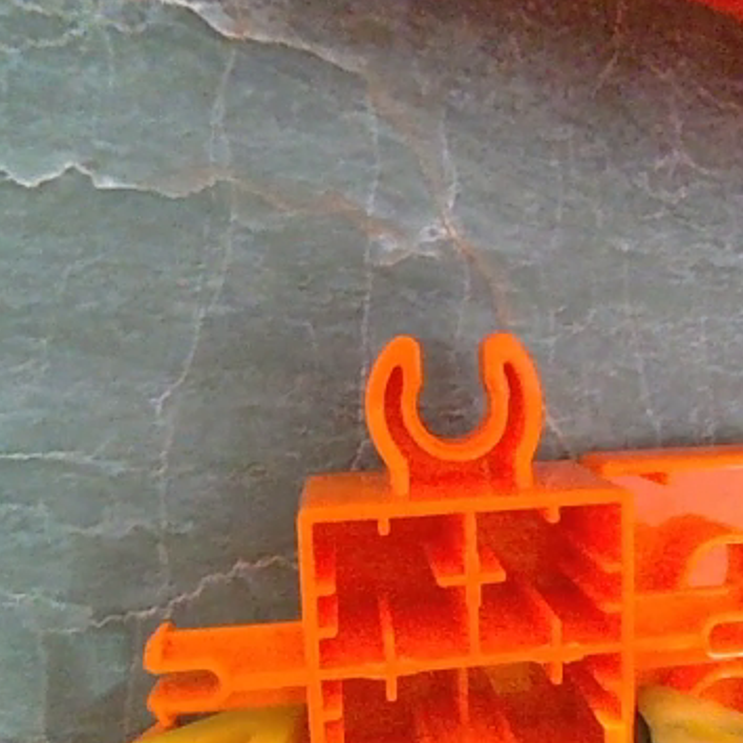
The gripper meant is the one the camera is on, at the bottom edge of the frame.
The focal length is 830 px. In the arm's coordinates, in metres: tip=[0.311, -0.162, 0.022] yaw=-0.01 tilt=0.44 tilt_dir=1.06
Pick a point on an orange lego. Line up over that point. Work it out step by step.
Orange lego: pixel (458, 655)
Going straight down, the gripper lands at: (478, 733)
Error right in the image ≈ -0.004 m
Error up in the image ≈ 0.015 m
Image right, in the arm's axes = (cos(yaw), sin(yaw)) = (cos(-0.01), sin(-0.01)) = (1.000, -0.010)
Image up, in the arm's axes = (-sin(yaw), cos(yaw)) = (0.010, 1.000)
Move = error right * image right + error up * image up = -0.004 * (1.000, -0.010) + 0.015 * (0.010, 1.000) = (-0.004, 0.015) m
New position = tip + move = (0.311, -0.162) + (-0.004, 0.015) = (0.307, -0.147) m
Distance to move = sqrt((-0.004)^2 + 0.015^2) = 0.016 m
Lined up already (within 0.02 m)? 0.016 < 0.02, so yes
